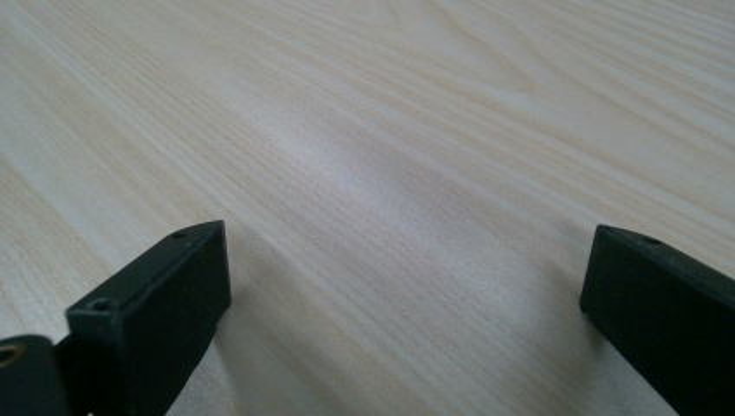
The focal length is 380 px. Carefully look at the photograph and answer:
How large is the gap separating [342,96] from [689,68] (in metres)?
0.129

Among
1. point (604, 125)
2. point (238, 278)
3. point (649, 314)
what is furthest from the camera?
point (604, 125)

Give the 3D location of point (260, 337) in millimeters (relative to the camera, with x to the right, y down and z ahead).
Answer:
(-27, 33, 96)

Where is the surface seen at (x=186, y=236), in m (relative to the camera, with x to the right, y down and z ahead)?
(-0.036, 0.006, 0.074)

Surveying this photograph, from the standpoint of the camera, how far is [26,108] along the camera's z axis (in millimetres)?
131

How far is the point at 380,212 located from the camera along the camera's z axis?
0.368 ft

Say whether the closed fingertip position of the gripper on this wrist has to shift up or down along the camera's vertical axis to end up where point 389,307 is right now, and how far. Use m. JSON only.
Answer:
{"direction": "down", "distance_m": 0.020}

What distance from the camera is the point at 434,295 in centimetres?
10.1

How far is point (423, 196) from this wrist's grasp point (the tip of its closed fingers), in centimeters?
1.3

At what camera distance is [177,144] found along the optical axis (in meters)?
0.123

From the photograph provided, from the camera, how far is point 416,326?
97 millimetres

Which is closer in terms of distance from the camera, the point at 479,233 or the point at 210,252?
the point at 210,252

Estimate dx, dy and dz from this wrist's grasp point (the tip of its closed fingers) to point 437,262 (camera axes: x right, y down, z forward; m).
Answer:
(0.011, 0.009, -0.007)

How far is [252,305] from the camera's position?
100 millimetres

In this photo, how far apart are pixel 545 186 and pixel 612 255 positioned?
43 millimetres

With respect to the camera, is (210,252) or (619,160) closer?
(210,252)

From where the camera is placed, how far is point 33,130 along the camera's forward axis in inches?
4.98

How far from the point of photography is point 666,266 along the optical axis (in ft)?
0.214

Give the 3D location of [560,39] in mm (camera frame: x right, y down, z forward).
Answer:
(76, -66, 146)

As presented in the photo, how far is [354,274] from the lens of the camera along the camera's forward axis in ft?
0.339

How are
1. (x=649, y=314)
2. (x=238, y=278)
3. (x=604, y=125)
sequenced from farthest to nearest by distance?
(x=604, y=125) → (x=238, y=278) → (x=649, y=314)

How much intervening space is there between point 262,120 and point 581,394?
0.396 feet

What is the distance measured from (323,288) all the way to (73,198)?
83mm

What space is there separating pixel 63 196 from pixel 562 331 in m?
0.149

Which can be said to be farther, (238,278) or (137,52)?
(137,52)

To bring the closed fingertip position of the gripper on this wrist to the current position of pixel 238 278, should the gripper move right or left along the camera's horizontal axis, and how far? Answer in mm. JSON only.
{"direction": "left", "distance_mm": 44}
